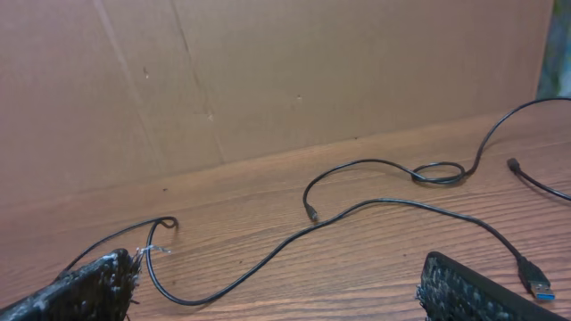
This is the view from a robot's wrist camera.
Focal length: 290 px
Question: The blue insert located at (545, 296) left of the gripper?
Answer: Nope.

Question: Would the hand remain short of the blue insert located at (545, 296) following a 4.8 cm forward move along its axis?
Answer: Yep.

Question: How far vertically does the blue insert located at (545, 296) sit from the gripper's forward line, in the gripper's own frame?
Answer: The blue insert located at (545, 296) is 13.3 cm down.

